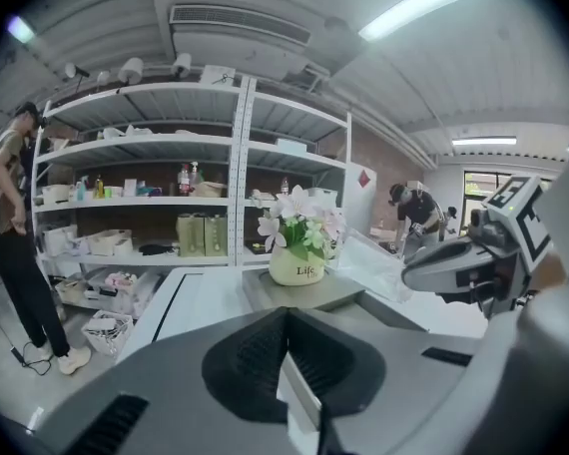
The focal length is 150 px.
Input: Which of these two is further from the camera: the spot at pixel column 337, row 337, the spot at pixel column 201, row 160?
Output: spot at pixel column 201, row 160
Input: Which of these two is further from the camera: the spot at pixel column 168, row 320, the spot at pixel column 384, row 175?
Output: spot at pixel column 384, row 175
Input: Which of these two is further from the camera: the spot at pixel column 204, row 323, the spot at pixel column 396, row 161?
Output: spot at pixel column 396, row 161
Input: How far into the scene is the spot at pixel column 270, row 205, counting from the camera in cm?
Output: 110.4
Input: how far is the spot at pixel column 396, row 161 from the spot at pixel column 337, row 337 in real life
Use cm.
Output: 378.4
